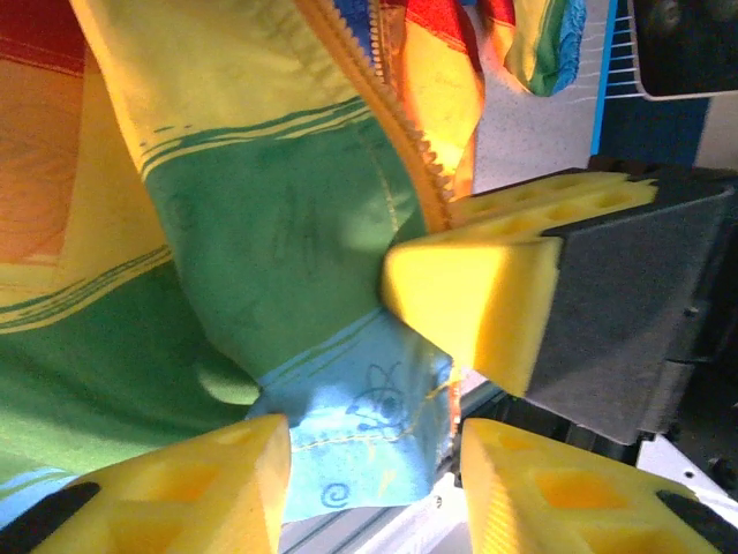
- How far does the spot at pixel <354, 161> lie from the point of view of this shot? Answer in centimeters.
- 10.6 cm
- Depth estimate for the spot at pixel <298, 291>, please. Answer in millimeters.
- 104 mm
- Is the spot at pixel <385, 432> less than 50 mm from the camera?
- nope
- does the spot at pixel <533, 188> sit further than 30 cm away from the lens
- nope
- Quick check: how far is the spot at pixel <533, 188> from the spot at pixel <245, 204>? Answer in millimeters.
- 77 mm
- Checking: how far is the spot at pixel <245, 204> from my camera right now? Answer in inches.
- 3.9 in
